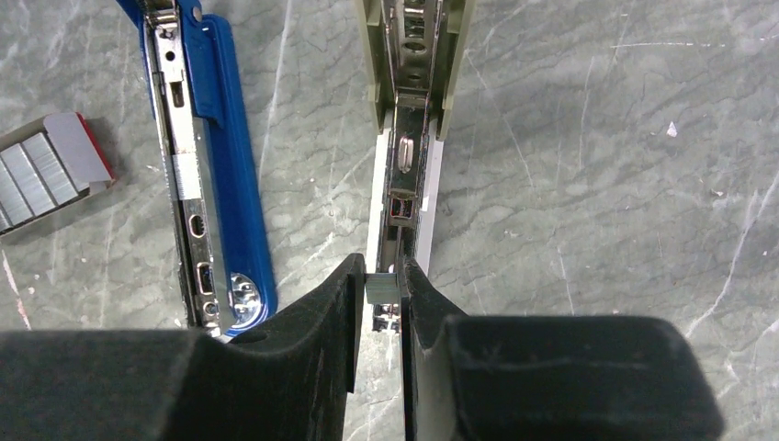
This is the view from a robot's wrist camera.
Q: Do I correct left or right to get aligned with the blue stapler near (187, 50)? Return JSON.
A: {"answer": "left"}
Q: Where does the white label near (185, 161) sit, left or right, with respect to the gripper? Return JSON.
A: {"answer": "left"}
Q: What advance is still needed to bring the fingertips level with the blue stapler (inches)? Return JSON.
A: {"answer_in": 3}
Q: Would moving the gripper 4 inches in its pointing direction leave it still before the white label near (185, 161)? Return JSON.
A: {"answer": false}
